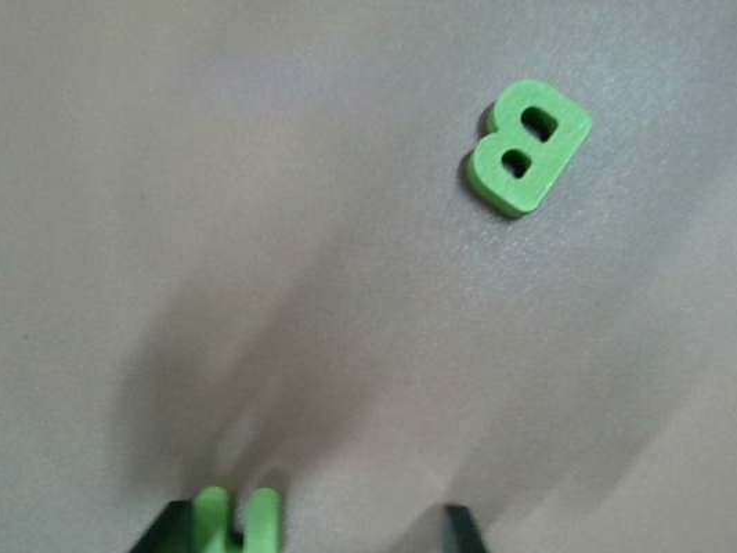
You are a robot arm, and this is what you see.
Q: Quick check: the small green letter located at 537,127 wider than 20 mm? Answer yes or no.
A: yes
